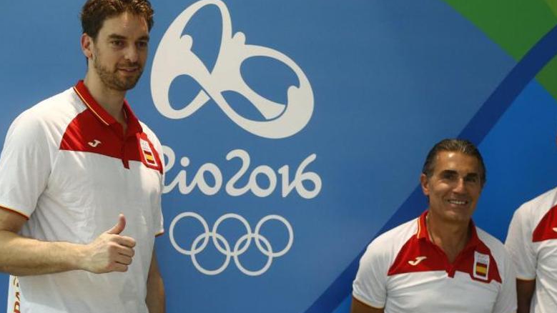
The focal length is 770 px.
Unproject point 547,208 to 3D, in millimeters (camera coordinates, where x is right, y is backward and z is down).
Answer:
(1168, -3347, 225)

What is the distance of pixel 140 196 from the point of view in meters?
2.70

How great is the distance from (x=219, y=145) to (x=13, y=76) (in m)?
0.96

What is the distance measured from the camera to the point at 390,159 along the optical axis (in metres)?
3.51

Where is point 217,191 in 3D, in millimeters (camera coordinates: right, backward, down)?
(-273, -3487, 156)

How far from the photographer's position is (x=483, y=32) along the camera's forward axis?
11.6 feet

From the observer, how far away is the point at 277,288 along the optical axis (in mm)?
3486

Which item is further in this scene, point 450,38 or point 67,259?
point 450,38

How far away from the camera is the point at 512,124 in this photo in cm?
354

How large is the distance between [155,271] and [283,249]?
0.72 metres

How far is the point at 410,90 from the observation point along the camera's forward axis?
3518 millimetres

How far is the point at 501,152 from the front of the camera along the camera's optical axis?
11.6 ft

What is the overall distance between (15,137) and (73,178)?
220 mm

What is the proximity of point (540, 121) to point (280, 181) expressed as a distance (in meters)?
1.23

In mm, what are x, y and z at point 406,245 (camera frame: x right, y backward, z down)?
(534, -3222, 371)

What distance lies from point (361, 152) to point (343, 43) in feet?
1.64

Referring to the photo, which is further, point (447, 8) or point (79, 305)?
point (447, 8)

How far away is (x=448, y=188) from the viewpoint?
3171 millimetres

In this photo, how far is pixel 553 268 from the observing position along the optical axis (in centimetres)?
325

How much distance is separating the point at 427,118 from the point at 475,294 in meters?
0.84

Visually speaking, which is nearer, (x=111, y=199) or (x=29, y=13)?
(x=111, y=199)
